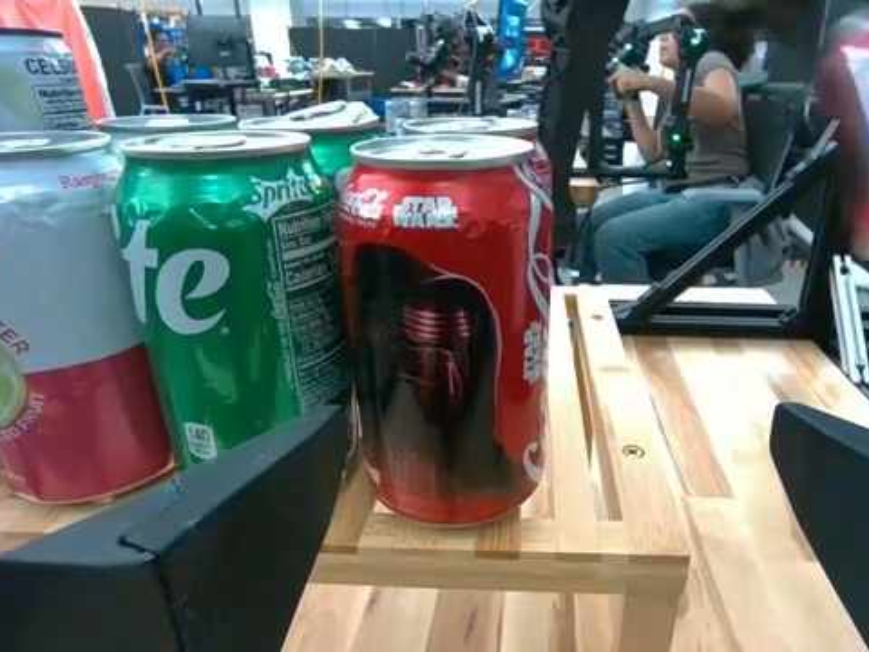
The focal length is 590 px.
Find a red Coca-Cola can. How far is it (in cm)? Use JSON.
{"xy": [444, 209], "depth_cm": 14.9}
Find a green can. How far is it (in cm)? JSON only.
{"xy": [227, 238], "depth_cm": 15.9}
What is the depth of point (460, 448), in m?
0.177
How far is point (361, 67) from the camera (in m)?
5.328
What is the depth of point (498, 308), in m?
0.161
